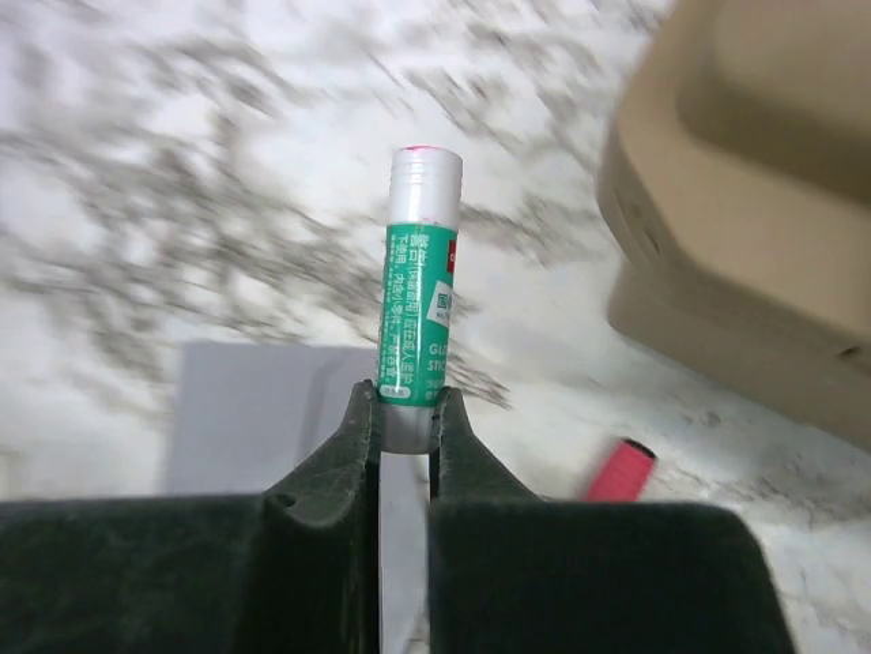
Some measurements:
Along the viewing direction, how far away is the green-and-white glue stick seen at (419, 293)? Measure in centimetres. About 13.3 cm from the camera.
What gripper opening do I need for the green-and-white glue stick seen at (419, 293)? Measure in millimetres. About 18 mm across.
